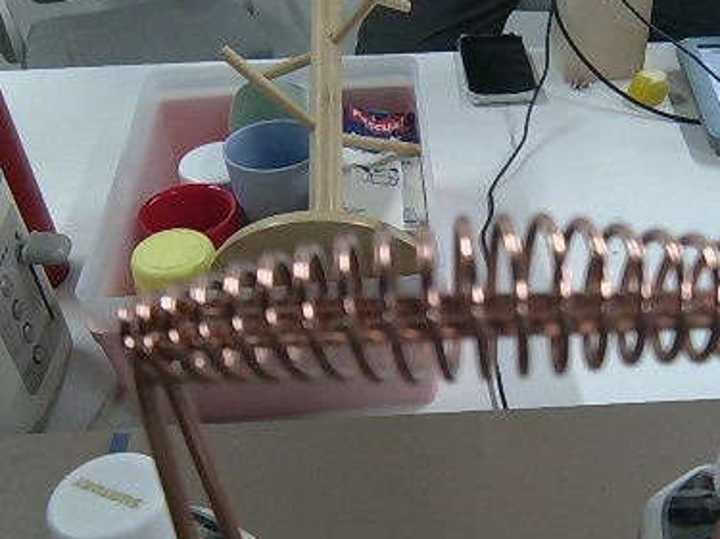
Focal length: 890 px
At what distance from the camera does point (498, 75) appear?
41.0 in.
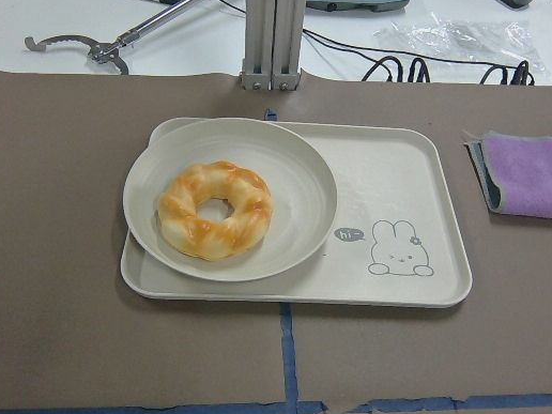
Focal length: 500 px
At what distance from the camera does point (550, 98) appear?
25.0 in.
